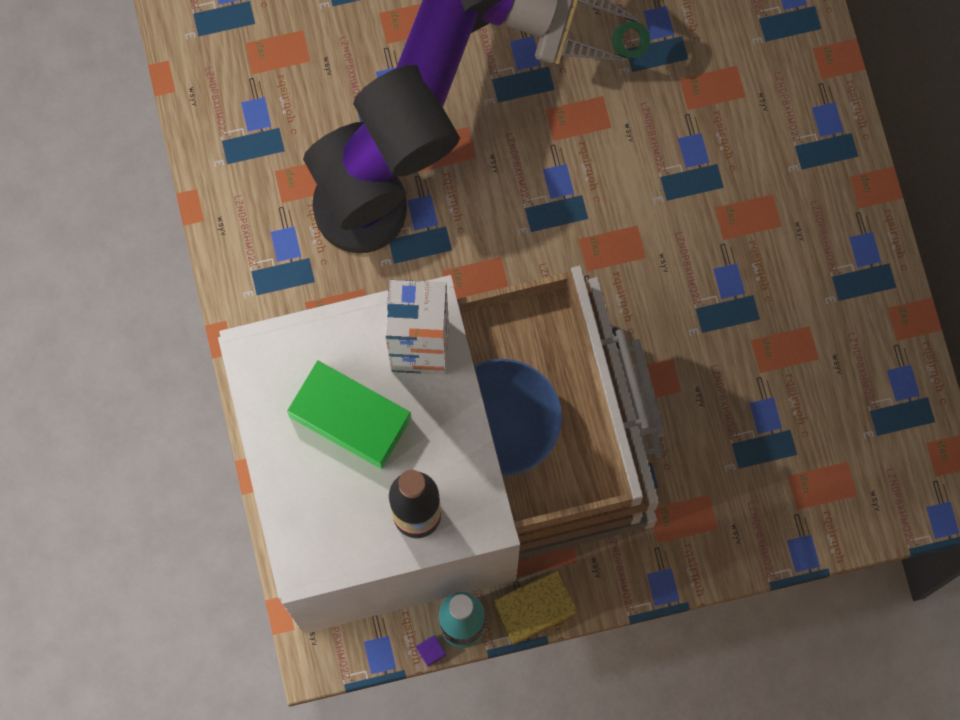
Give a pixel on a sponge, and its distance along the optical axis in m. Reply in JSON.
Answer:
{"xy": [534, 607], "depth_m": 3.144}

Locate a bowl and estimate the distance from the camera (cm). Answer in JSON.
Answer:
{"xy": [519, 413], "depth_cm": 297.5}

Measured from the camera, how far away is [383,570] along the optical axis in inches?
112.39

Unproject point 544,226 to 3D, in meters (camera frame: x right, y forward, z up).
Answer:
(0.092, 3.307, 0.191)

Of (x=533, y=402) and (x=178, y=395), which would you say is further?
(x=178, y=395)

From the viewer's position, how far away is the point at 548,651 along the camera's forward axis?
3860 mm

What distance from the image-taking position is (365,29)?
337.4 centimetres

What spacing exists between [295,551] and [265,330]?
0.28m

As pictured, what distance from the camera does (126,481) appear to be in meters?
3.92

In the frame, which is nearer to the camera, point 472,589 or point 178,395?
point 472,589

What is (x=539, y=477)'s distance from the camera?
2.96 metres

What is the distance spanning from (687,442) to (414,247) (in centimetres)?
47.7

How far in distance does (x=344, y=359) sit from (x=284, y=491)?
18.3cm

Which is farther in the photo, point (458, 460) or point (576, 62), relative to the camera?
point (576, 62)

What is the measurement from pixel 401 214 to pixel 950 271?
0.77 meters

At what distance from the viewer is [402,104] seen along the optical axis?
301.1 centimetres

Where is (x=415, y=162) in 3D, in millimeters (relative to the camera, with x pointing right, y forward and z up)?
(-85, 3050, 260)

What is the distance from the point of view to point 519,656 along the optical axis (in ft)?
12.66

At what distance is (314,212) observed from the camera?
10.755 ft
